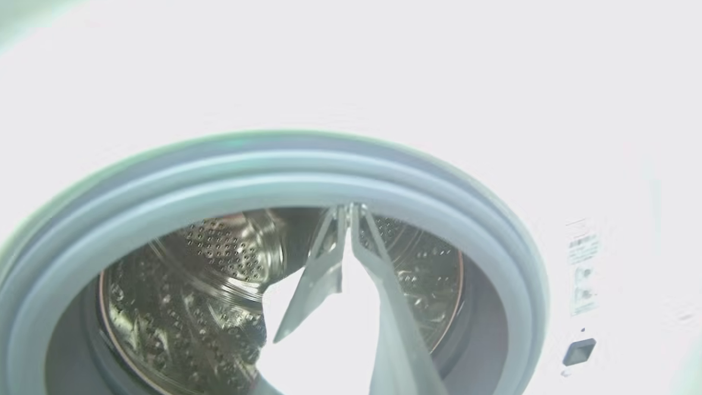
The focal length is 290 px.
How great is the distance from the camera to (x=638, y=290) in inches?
7.12

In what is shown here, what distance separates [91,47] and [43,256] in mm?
89

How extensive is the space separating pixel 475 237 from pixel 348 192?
0.067m

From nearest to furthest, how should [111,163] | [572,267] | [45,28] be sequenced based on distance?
[45,28] < [111,163] < [572,267]

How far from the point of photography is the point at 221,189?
0.131m

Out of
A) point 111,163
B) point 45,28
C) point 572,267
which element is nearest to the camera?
point 45,28

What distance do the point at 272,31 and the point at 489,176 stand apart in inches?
4.49

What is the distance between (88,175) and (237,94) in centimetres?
7.0

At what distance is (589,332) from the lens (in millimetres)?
192

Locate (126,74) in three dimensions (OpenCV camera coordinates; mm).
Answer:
(-81, -44, 103)

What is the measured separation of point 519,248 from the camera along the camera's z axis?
163mm

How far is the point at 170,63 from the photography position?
0.104 metres

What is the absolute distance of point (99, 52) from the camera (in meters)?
0.099

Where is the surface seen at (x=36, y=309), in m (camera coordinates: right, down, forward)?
(-0.139, 0.050, 0.124)

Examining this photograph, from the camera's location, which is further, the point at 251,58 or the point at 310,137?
the point at 310,137

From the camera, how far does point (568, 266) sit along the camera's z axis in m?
0.168

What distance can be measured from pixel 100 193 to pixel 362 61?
121 mm

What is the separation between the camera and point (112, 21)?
0.095 m

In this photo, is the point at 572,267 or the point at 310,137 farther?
the point at 572,267

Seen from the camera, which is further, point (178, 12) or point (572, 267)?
point (572, 267)

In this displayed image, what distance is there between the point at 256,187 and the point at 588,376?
0.277 m

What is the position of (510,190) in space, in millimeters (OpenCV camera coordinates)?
(80, -3, 144)

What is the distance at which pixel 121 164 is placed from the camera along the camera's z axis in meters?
0.117
